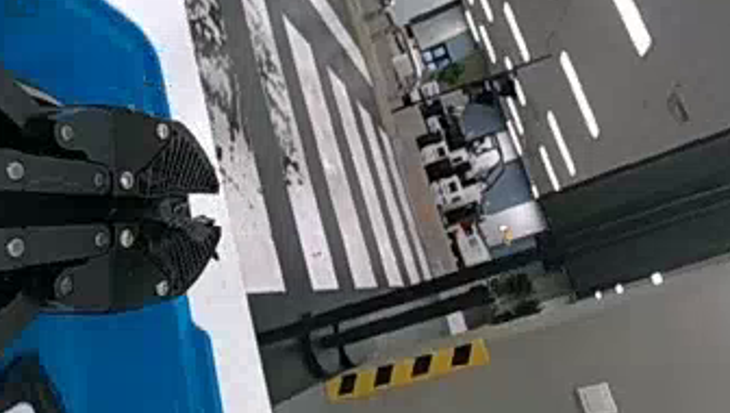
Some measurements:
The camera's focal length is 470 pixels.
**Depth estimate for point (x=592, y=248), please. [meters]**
About 1.389m from the camera.

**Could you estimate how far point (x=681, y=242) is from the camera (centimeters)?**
Around 137.6cm.

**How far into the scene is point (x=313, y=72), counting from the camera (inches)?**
It's about 155.3in away.

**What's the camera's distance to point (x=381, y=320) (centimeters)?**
That's 232.1cm.

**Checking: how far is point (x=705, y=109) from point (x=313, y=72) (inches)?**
Roughly 118.2in.

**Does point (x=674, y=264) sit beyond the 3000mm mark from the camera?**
no

